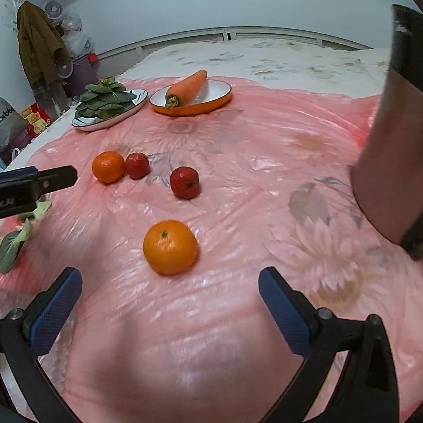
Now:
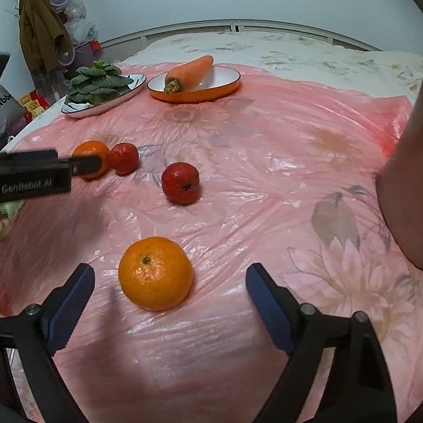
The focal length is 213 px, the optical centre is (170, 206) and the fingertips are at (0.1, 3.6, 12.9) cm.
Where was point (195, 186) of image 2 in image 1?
[196, 184]
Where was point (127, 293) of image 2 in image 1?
[151, 260]
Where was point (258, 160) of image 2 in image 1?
[245, 162]
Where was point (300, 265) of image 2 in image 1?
[278, 237]
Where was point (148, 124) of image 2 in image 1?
[154, 136]
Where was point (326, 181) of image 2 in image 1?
[302, 175]
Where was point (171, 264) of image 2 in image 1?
[182, 237]
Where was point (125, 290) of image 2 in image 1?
[150, 257]
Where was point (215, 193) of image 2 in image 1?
[211, 189]
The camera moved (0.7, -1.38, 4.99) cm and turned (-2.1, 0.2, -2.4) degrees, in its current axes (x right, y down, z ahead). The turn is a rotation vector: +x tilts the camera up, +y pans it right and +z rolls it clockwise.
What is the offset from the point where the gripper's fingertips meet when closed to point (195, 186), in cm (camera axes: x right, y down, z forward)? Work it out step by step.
Match in image 1: (196, 184)
Lens distortion: small
Without the rotation = (196, 184) rotated by (2.1, -0.2, 2.4) degrees = (196, 177)
Disparity in y = 177 − 186 = -9 px, too small to triangulate
Estimated depth ≈ 16.5 cm
Right of the camera = (x − centre x) × depth / focal length = (195 − 170) × 16.5 / 213 = 1.9 cm
Down from the camera = (y − centre y) × depth / focal length = (186 − 206) × 16.5 / 213 = -1.5 cm
Offset = (right, down, depth) − fingertips = (1.9, -1.5, 16.5) − (0.1, 3.6, 12.9) = (1.8, -5.1, 3.6) cm
Between the fingers? no
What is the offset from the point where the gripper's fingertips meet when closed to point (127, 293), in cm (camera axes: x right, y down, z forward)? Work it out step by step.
Match in image 1: (151, 260)
Lens distortion: too large to triangulate
Estimated depth ≈ 11.2 cm
Right of the camera ≈ -2.4 cm
Down from the camera ≈ 4.9 cm
Offset = (right, down, depth) − fingertips = (-2.4, 4.9, 11.2) − (0.1, 3.6, 12.9) = (-2.5, 1.3, -1.7) cm
Between the fingers? maybe
